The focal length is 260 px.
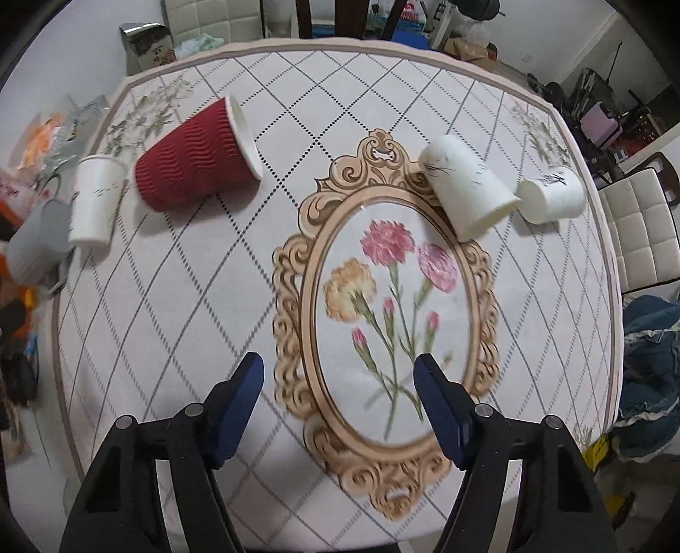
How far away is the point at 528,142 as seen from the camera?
285 millimetres

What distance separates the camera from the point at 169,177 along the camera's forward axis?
0.540 feet

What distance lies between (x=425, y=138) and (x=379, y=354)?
0.243 meters

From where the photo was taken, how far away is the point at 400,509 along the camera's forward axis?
0.190 metres

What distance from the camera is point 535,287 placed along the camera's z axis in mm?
242

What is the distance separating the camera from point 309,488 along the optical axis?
0.189m

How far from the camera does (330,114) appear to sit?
0.824 ft

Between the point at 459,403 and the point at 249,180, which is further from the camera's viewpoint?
the point at 249,180

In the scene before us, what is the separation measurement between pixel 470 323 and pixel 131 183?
0.402m

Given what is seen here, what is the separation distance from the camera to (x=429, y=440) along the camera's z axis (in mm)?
206

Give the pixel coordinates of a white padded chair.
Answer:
(641,229)

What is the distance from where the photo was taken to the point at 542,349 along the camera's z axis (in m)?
0.231

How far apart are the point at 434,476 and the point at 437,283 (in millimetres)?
195

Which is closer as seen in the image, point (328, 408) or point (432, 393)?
point (432, 393)

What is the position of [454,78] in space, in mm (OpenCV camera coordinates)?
(188, -341, 291)

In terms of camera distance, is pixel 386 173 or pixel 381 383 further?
pixel 386 173

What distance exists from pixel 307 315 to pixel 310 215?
9.0cm

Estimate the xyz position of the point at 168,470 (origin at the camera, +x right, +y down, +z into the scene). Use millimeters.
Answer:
(-172, 185, 175)
